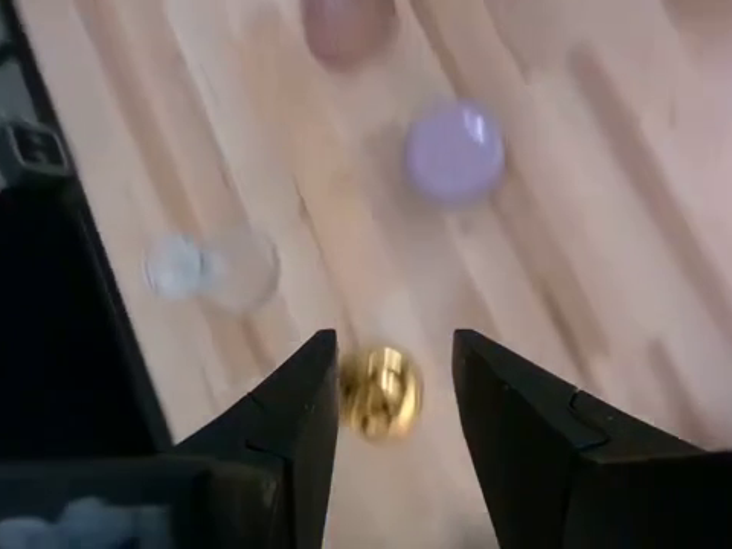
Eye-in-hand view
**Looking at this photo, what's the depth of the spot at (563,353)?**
Approx. 324 millimetres

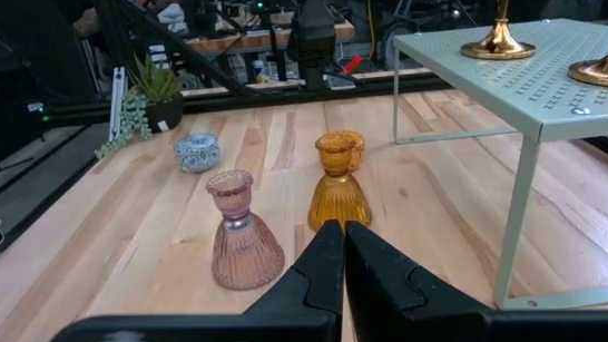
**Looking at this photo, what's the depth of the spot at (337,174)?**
Approx. 365 millimetres

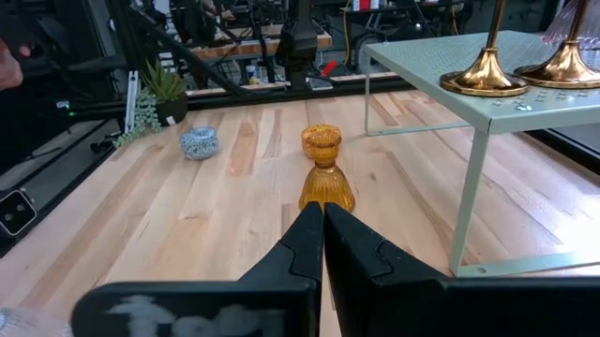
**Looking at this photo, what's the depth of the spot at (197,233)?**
Approx. 358 millimetres

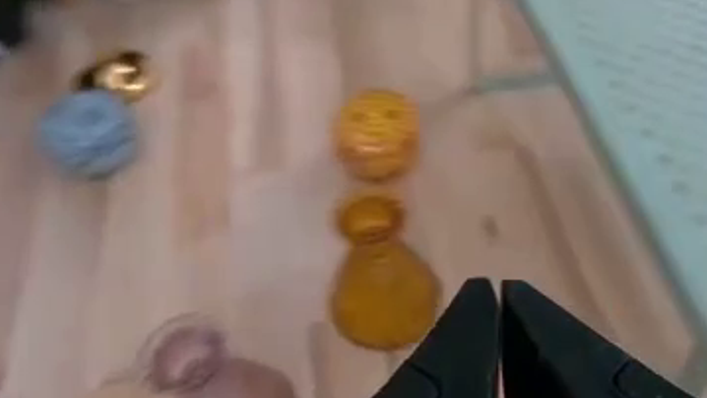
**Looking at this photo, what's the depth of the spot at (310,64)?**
Approx. 563 millimetres

